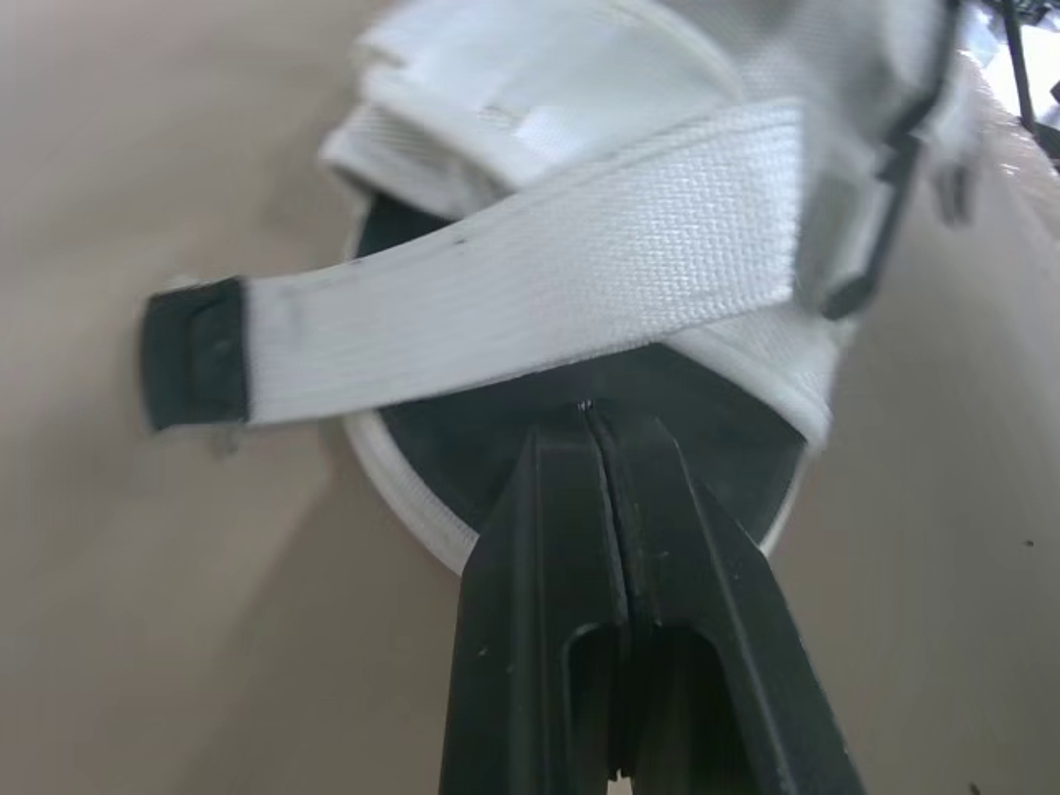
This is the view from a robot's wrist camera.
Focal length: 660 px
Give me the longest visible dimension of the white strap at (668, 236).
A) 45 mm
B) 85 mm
B)

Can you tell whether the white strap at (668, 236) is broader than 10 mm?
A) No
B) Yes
B)

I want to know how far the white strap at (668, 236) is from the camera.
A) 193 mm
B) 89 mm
B)

